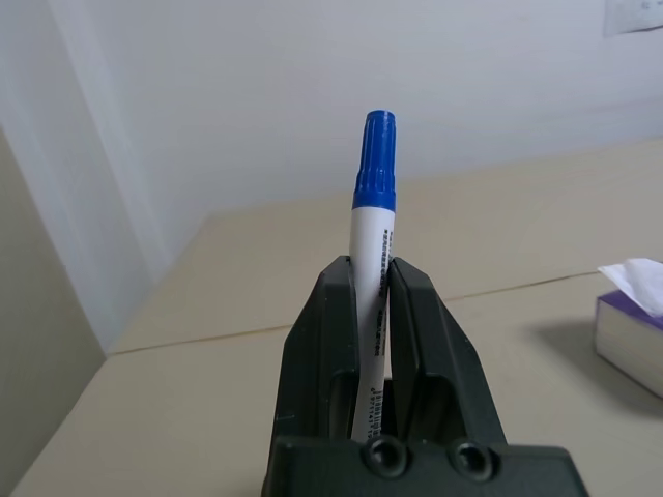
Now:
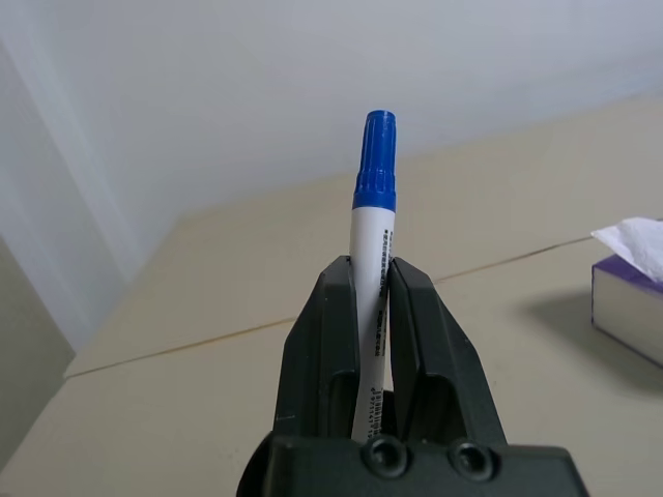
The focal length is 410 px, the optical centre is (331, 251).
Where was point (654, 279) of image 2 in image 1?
[651, 314]
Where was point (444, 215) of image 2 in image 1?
[461, 239]
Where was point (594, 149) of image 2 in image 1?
[606, 188]
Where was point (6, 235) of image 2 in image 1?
[41, 224]
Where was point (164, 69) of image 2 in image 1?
[204, 80]
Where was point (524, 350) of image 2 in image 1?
[530, 370]
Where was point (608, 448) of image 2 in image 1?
[602, 462]
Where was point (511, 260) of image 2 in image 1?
[522, 287]
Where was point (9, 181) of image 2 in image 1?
[50, 174]
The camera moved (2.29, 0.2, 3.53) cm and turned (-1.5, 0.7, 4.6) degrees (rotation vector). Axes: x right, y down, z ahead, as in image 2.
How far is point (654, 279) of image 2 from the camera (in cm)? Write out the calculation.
In image 1: (651, 314)
Lens distortion: small
Corrected for the turn = (651, 314) rotated by (1.5, -0.7, -4.6) degrees = (646, 277)
Disparity in x = 646 − 654 = -8 px, too small to triangulate
Depth ≈ 27.4 cm
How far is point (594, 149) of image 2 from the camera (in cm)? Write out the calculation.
In image 1: (606, 188)
Lens distortion: small
Corrected for the turn = (606, 188) rotated by (1.5, -0.7, -4.6) degrees = (594, 156)
Disparity in y = 156 − 149 = 7 px, too small to triangulate
Depth ≈ 59.3 cm
